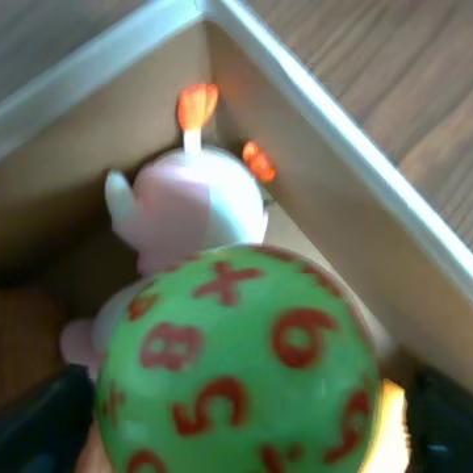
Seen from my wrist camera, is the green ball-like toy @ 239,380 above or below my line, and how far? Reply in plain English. Approximately 1.9 cm up.
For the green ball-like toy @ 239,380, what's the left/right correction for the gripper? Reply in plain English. Something like 0.1 cm to the right.
